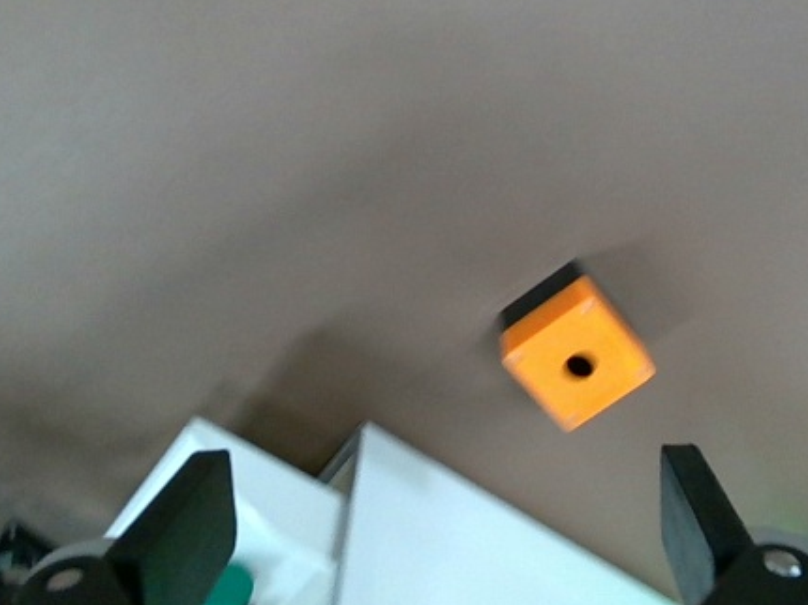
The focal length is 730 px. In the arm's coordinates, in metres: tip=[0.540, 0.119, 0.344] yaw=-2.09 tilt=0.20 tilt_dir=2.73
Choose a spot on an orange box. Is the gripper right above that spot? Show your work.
Orange box: at (575, 363)
Going straight down, the gripper lands at: (461, 124)
Error right in the image ~ 0.075 m
Error up in the image ~ -0.160 m
Image right, in the arm's axes = (cos(yaw), sin(yaw)) = (cos(-2.09), sin(-2.09)) = (-0.496, -0.868)
Image up, in the arm's axes = (-sin(yaw), cos(yaw)) = (0.868, -0.496)
Move = error right * image right + error up * image up = 0.075 * (-0.496, -0.868) + (-0.160) * (0.868, -0.496) = (-0.176, 0.014) m
Goal = tip + move = (0.540, 0.119) + (-0.176, 0.014) = (0.364, 0.133) m
Length of the move = sqrt((-0.176)**2 + 0.014**2) = 0.177 m
Lined up (within 0.02 m)? 0.177 >= 0.02, so no
